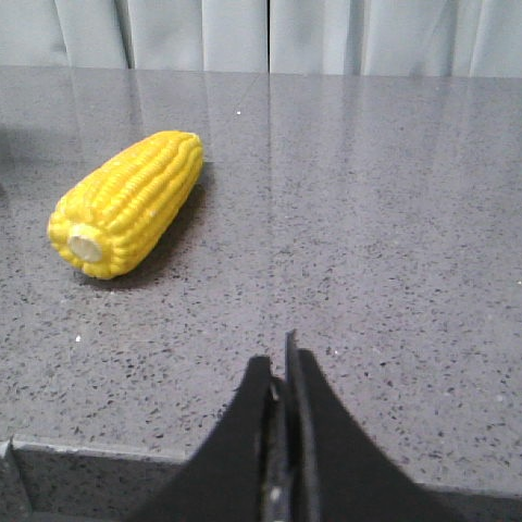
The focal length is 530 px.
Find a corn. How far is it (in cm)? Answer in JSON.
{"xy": [110, 220], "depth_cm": 25.9}
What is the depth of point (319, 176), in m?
0.407
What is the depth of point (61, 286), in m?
0.280
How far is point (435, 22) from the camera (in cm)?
68.0
